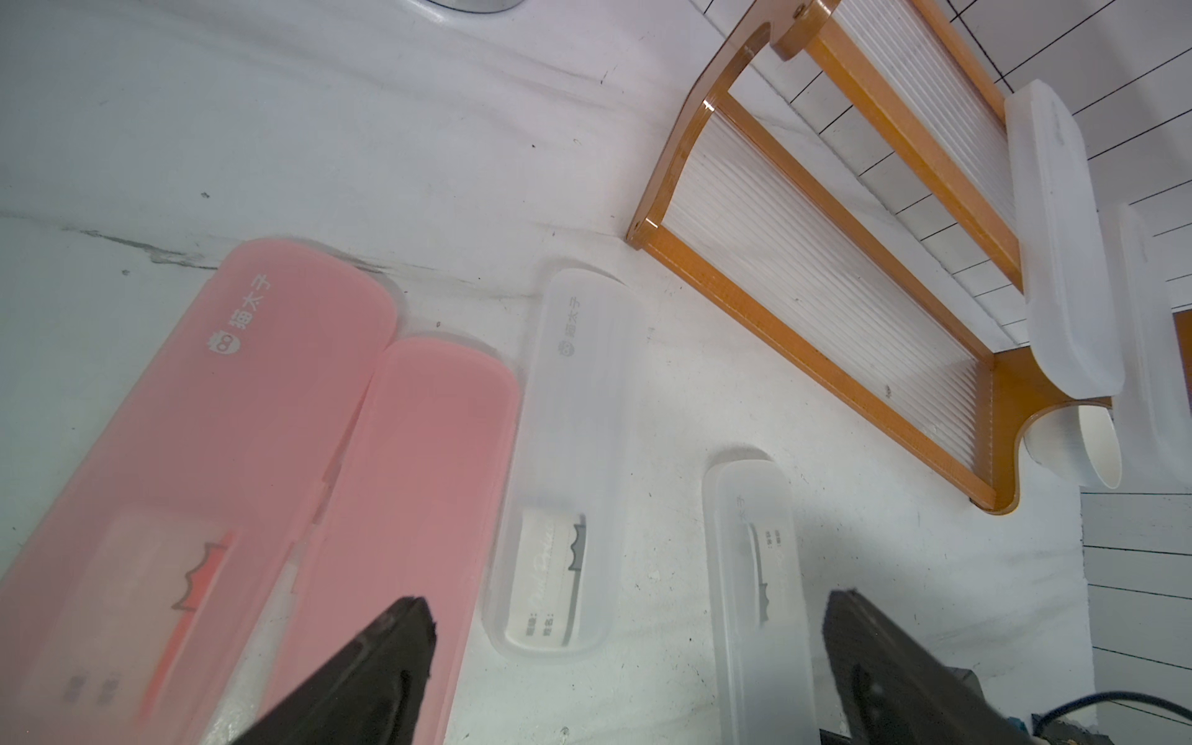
Q: Any idea how wide the labelled frosted case at (556, 557) is, in cm?
A: ~7.2 centimetres.
Q: Between the pink pencil case at (403, 534) and the labelled frosted case at (556, 557), what's the distance, in cm?
A: ~8.5 centimetres.
Q: How far is the labelled frosted case at (556, 557) from where the picture was taken, in cm?
A: ~24.5 centimetres.
